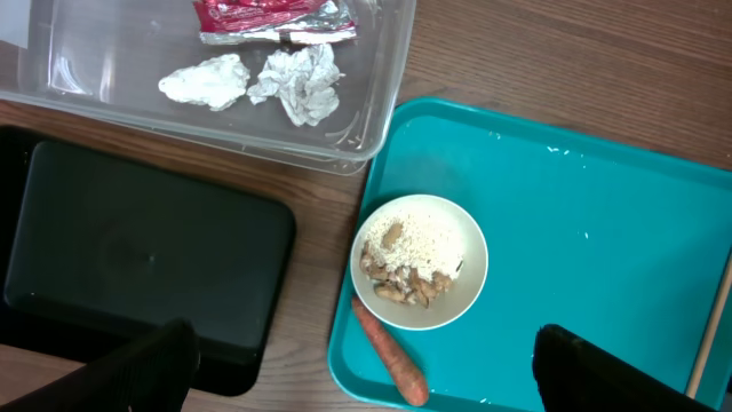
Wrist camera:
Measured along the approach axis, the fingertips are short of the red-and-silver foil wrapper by 11 inches.
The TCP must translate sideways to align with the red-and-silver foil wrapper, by 2 inches to the left.
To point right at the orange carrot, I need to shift 2 inches to the right and 9 inches down.
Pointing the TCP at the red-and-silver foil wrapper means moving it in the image up.
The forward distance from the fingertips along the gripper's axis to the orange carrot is 7 inches.
